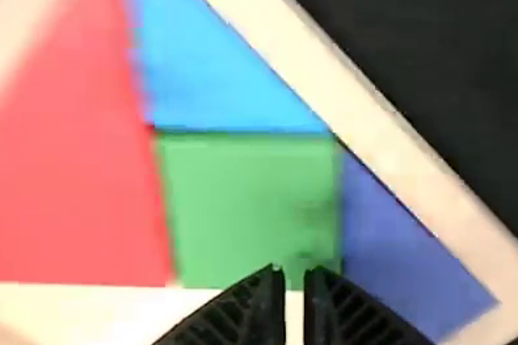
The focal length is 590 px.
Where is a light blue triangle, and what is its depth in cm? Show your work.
Position in the image: (206, 81)
Edges: (146, 101), (228, 23)
Size in pixels = sqrt((228 - 146)^2 + (101 - 23)^2) = 113 px
Real size: about 2.3 cm
Depth = focal length * real size / size in pixels = 590 * 2.3 / 113 = 12.0 cm
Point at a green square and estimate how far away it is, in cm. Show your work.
Position in the image: (252, 202)
Edges: (168, 211), (340, 211)
Size in pixels = 340 - 168 = 172 px
Real size: about 3.8 cm
Depth = focal length * real size / size in pixels = 590 * 3.8 / 172 = 13.0 cm
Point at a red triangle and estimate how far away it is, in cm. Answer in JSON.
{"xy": [51, 197], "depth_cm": 13.1}
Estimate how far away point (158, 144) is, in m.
0.124
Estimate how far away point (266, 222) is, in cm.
13.3
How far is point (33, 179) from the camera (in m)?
0.128
